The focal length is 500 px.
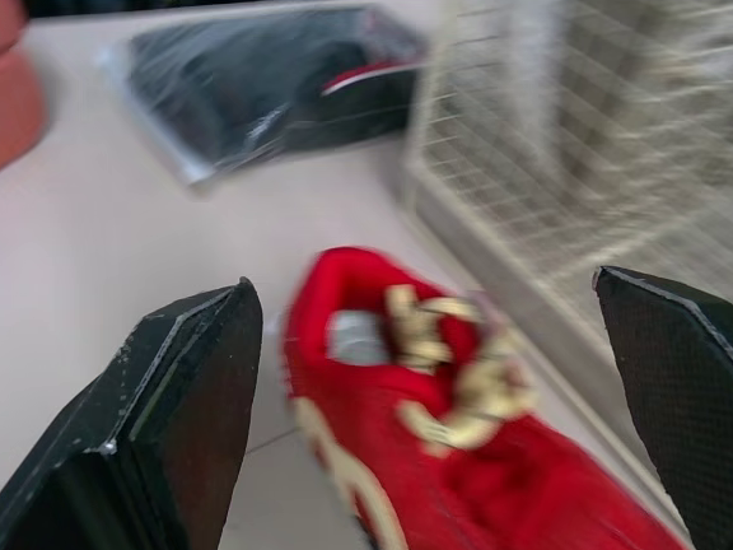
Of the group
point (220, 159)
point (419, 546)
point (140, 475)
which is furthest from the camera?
point (220, 159)

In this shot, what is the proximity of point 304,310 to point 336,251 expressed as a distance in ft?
0.087

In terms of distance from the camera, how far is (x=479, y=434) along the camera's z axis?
5.24 inches

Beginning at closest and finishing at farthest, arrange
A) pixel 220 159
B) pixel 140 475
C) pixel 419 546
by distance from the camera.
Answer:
pixel 140 475 → pixel 419 546 → pixel 220 159

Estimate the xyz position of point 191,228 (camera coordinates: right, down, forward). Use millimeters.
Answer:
(-87, -24, 251)

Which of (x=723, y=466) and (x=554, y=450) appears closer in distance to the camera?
(x=723, y=466)

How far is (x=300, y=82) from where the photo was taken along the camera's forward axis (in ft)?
0.972

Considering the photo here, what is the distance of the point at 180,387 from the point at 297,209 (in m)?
0.210

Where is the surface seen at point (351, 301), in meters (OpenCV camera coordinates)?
(-0.005, 0.009, 0.184)

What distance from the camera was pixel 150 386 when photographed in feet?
0.206

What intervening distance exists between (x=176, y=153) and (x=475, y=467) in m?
0.239

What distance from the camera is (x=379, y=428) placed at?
0.449 feet

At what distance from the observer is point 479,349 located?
0.480 ft

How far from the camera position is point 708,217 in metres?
0.301

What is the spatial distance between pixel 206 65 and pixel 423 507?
29.5cm

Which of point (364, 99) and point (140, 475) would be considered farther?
point (364, 99)

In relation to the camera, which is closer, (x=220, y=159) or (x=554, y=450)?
(x=554, y=450)

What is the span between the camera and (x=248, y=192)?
27.2 cm

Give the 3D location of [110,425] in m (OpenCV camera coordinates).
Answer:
(-0.029, 0.017, 0.058)

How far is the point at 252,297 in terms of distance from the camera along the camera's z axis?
0.095 meters

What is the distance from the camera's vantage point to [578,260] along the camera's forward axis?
0.828 feet

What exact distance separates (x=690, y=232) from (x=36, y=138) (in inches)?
14.80

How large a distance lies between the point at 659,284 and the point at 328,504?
0.124m
